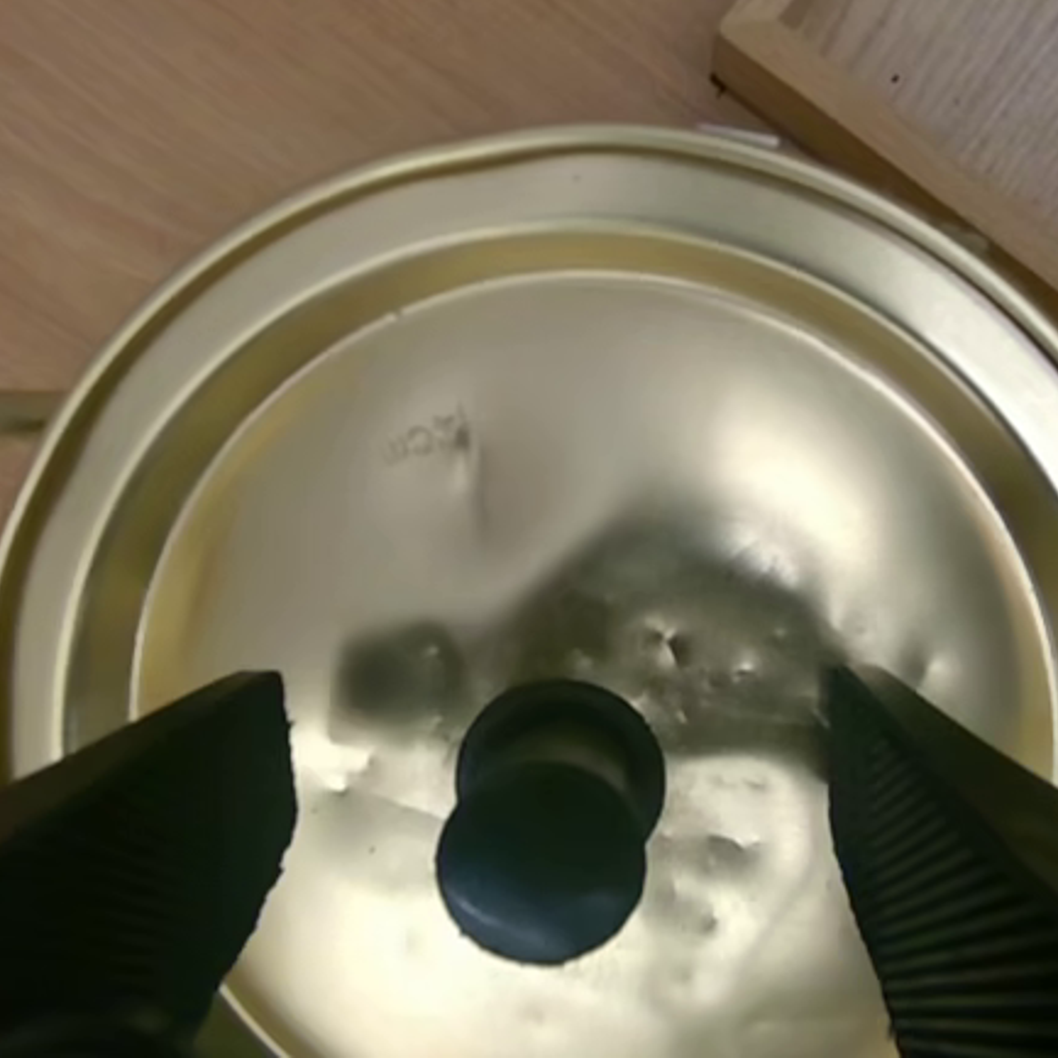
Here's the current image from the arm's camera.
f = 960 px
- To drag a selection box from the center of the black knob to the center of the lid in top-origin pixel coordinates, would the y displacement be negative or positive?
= negative
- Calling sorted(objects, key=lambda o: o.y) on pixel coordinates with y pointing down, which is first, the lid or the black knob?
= the lid
